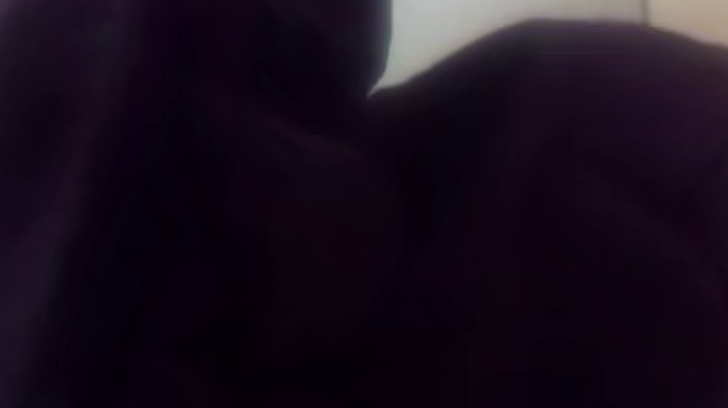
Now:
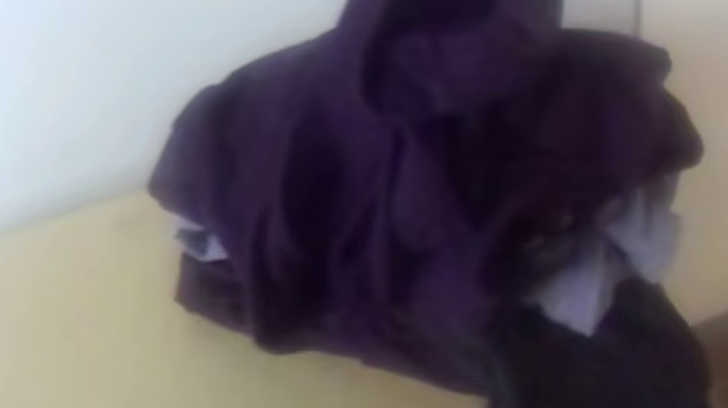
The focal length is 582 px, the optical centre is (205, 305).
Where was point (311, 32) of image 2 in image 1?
hidden
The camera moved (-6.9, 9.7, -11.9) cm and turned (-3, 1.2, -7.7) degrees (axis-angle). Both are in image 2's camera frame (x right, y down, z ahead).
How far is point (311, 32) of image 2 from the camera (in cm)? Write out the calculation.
Match in image 1: hidden, so can't triangulate
Depth ≈ 50.8 cm
